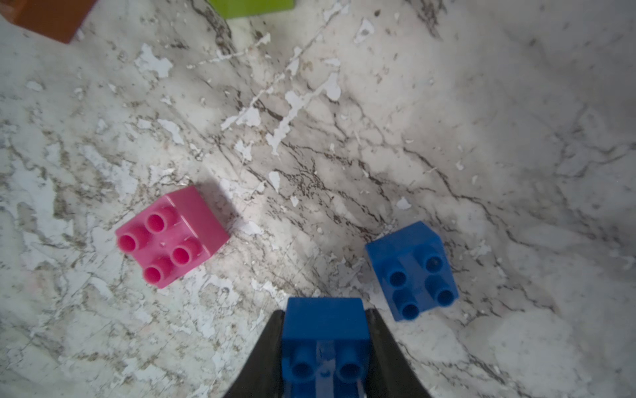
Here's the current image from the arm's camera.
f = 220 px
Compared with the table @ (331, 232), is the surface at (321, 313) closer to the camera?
Yes

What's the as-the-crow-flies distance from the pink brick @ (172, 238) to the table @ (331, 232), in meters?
0.074

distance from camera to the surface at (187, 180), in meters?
0.113

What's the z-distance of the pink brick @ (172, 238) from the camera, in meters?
0.099

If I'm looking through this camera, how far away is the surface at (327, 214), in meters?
0.115

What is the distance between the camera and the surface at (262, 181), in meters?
0.112

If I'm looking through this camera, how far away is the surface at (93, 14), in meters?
0.098

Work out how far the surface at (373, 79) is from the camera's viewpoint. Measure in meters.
0.102

